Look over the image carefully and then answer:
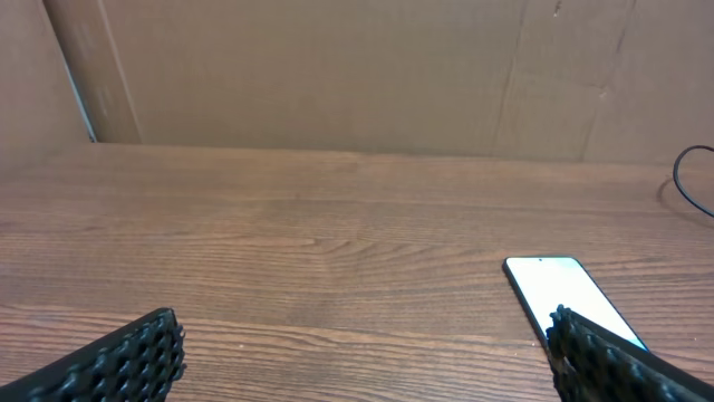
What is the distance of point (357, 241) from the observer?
1.324ft

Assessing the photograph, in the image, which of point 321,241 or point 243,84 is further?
point 243,84

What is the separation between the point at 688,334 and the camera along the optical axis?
11.64 inches

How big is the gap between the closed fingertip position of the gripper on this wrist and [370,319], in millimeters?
223

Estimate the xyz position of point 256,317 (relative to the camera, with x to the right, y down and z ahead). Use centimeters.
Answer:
(-8.8, 10.0, 31.0)

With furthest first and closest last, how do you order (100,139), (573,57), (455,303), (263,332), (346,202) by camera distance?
(100,139) > (573,57) > (346,202) > (455,303) > (263,332)

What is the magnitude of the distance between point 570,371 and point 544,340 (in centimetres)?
22.8

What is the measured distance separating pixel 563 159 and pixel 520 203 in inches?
7.59

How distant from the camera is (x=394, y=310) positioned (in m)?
0.317

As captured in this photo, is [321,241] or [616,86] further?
[616,86]

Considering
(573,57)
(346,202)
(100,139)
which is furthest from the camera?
(100,139)

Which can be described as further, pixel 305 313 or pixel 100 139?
pixel 100 139

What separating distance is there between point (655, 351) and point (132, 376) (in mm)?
361

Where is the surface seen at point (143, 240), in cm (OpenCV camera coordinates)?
(-24.0, 4.4, 40.3)

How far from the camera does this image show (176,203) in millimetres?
473

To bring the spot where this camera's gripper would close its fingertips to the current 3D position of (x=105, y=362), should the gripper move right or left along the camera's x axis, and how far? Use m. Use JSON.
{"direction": "left", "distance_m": 0.041}

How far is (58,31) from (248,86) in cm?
31.3

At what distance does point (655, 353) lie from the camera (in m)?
0.280

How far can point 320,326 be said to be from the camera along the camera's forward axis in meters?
0.302

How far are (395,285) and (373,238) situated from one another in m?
0.076

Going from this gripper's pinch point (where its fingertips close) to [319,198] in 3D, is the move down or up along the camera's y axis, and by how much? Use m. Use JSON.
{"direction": "up", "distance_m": 0.038}

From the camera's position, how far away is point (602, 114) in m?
0.559

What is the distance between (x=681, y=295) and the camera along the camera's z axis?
33.3 centimetres

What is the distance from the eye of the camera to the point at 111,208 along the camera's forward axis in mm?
462

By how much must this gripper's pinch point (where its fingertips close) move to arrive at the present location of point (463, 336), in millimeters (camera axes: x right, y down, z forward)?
(87, 76, 198)

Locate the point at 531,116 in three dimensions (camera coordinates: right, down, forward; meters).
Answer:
(0.274, -0.134, 0.570)

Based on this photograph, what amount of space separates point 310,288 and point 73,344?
19.3 cm
